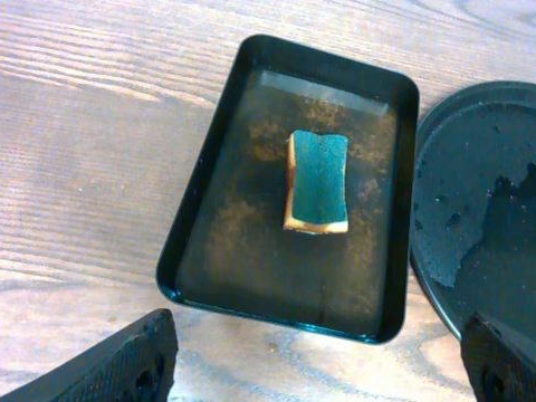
the green-topped sponge long side: 9.3 cm
the green-topped sponge depth: 31.6 cm
the green-topped sponge breadth: 5.1 cm
the rectangular black tray z distance from camera: 31.3 cm
distance from the green-topped sponge at (317,182) to the rectangular black tray at (201,212): 10.4 cm
